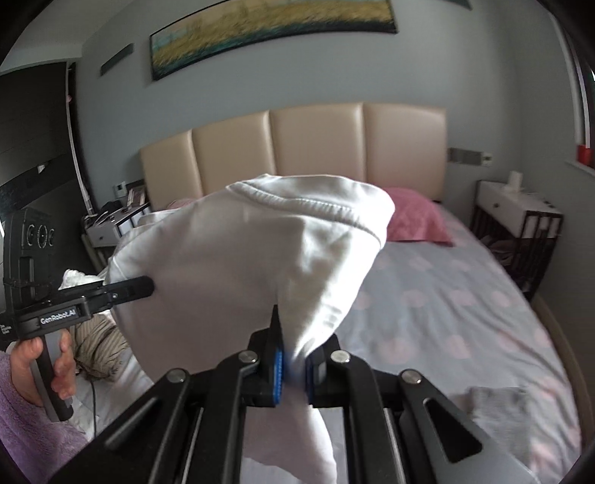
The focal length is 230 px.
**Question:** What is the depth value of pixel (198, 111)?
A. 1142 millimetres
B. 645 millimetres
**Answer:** A. 1142 millimetres

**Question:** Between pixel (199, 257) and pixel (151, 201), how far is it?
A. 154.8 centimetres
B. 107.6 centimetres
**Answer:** A. 154.8 centimetres

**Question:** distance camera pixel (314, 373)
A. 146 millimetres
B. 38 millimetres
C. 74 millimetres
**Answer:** C. 74 millimetres

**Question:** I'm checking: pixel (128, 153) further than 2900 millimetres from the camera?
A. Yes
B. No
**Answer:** B. No

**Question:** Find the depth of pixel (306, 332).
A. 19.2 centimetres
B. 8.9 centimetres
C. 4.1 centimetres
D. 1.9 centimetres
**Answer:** B. 8.9 centimetres

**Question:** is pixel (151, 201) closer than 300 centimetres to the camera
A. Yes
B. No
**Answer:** A. Yes

